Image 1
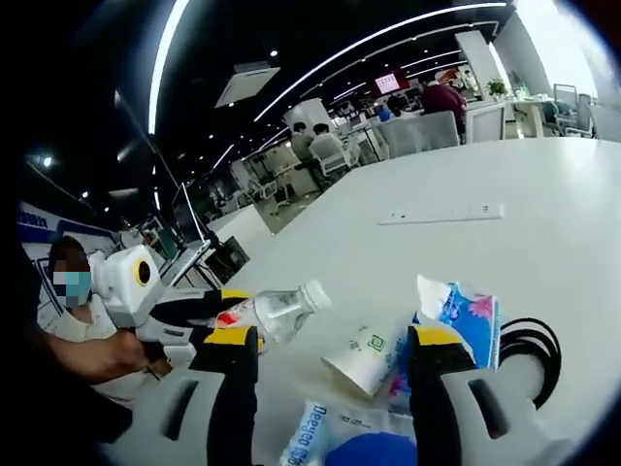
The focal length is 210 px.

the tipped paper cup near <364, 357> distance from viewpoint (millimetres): 176
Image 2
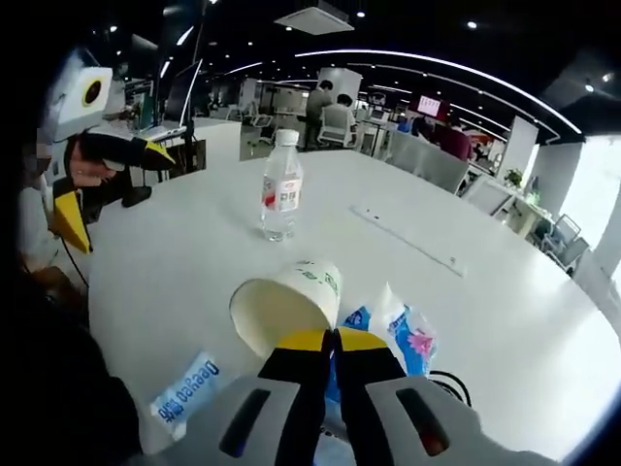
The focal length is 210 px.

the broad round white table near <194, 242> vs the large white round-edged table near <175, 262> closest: large white round-edged table
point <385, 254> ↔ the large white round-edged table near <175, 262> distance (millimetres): 364
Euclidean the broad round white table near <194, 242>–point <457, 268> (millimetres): 509
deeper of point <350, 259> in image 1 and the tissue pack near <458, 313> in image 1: point <350, 259> in image 1
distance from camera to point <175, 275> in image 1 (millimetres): 588
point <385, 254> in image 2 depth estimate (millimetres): 369
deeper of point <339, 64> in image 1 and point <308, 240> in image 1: point <339, 64> in image 1
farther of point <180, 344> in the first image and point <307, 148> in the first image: point <307, 148> in the first image
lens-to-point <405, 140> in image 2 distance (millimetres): 1075
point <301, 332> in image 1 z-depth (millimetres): 322
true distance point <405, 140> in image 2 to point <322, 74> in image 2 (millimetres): 4776
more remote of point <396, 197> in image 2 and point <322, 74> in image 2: point <322, 74> in image 2
